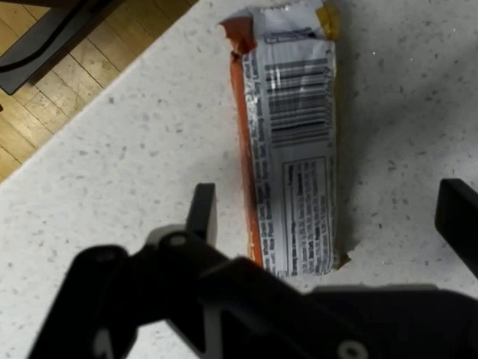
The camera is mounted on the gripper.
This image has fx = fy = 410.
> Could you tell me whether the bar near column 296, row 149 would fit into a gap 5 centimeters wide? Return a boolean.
true
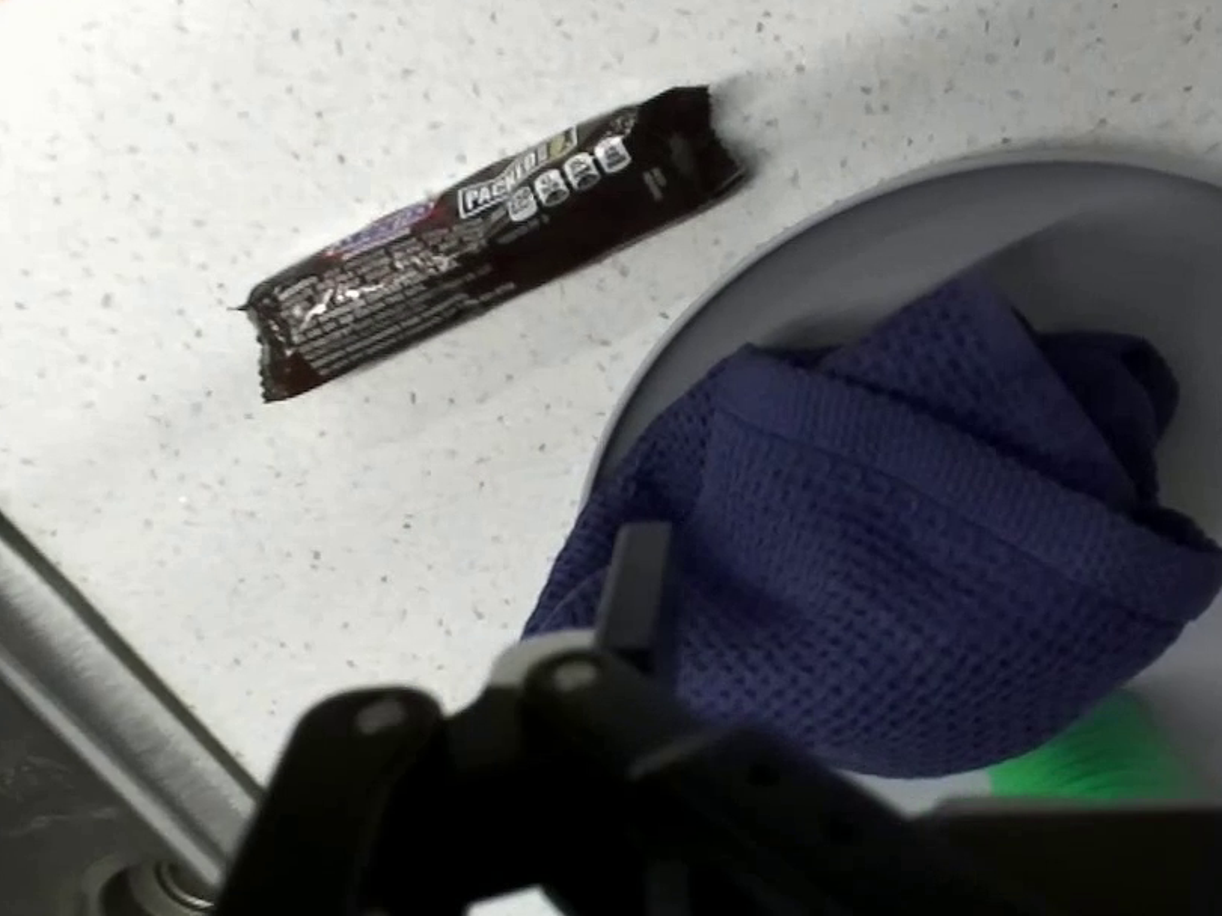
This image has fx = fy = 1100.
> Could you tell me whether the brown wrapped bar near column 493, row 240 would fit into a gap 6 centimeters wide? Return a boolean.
true
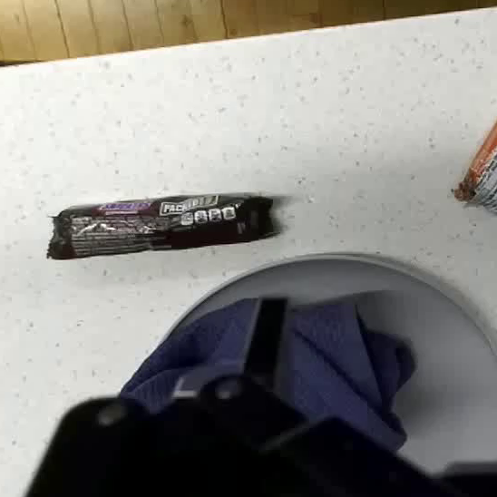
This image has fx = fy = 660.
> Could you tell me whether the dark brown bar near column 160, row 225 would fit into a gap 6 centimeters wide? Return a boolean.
true
